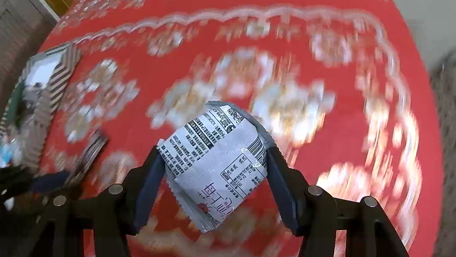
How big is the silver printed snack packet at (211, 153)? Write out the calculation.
Real size ≈ 5.2 cm
Endpoints: (187, 122), (245, 198)
Size in pixels = √((245 − 187)² + (198 − 122)²) = 96 px
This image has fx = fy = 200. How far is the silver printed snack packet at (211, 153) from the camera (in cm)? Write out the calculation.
Depth = focal length × real size ÷ size in pixels = 200 × 5.2 ÷ 96 = 10.8 cm
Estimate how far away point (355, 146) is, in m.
0.13
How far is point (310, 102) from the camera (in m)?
0.16
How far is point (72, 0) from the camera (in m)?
0.63
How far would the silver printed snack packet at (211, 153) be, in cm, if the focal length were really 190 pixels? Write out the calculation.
Depth = focal length × real size ÷ size in pixels = 190 × 5.2 ÷ 96 = 10.3 cm
